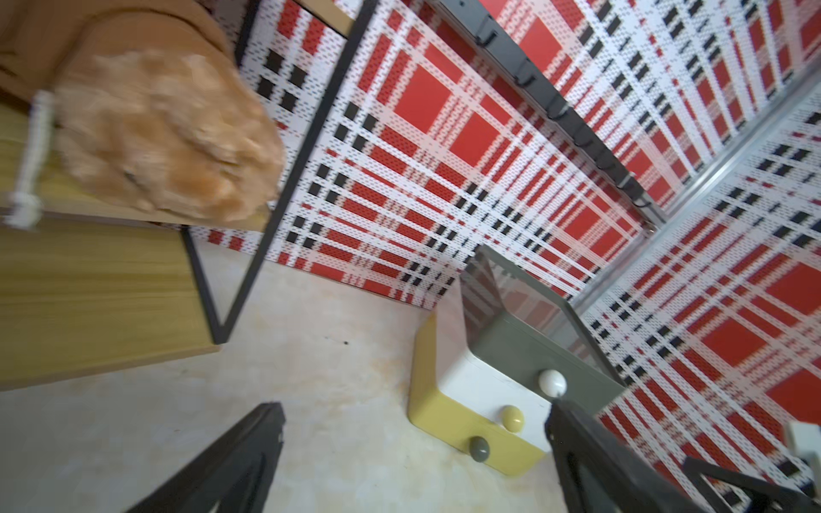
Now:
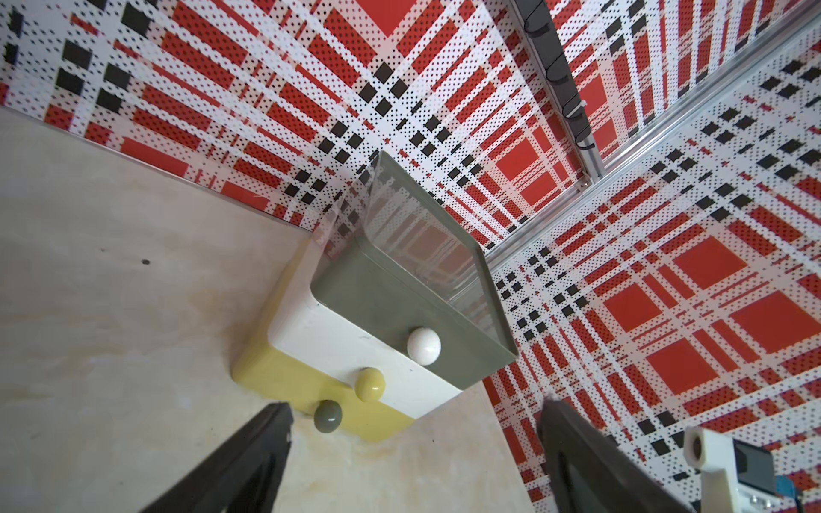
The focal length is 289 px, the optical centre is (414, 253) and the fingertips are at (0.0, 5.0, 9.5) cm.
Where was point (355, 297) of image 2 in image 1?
[499, 350]
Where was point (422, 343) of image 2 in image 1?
[551, 380]
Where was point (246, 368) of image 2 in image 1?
[419, 412]
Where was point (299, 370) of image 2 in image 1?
[458, 410]
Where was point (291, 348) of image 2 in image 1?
[454, 393]
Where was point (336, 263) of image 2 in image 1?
[486, 326]
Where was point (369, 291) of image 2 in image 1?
[508, 345]
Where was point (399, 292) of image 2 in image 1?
[530, 344]
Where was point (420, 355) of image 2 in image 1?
[552, 389]
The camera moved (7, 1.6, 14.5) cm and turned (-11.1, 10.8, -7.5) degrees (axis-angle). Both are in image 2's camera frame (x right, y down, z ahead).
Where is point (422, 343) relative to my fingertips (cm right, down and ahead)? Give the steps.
Match in image 1: (551, 380)
Lens distortion: small
Corrected for the turn = (551, 380) rotated by (11.1, -10.8, 7.5) degrees = (471, 323)
Parallax in x = 471 - 422 = 49 px
Pixels from centre = 471 - 414 = 57 px
Depth = (focal length * move right - pixels from centre * move ahead) / parallax = (289 * 7 - 57 * 14.5) / 49 = (2023 - 826.5) / 49 = 1196.5 / 49 = 24.4 cm
Right of the camera: about 0.6 cm
Down from the camera: about 7.1 cm
From the fingertips = (right, down, depth) - fingertips = (0.6, 7.1, 24.4) - (0.0, 5.0, 9.5) = (0.6, 2.1, 14.9) cm
Between the fingers? no
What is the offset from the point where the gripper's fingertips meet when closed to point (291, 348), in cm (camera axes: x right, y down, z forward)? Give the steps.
Match in image 1: (454, 393)
Lens distortion: small
Corrected for the turn = (454, 393) rotated by (11.1, -10.8, 7.5) degrees = (385, 329)
Parallax in x = 385 - 291 = 94 px
Pixels from centre = 385 - 414 = -29 px
Depth = (focal length * move right - pixels from centre * move ahead) / parallax = (289 * 7 - (-29) * 14.5) / 94 = (2023 - (-420.5)) / 94 = 2443.5 / 94 = 26.0 cm
Right of the camera: about -11.1 cm
Down from the camera: about 8.0 cm
From the fingertips = (right, down, depth) - fingertips = (-11.1, 8.0, 26.0) - (0.0, 5.0, 9.5) = (-11.1, 3.0, 16.5) cm
Between the fingers? no
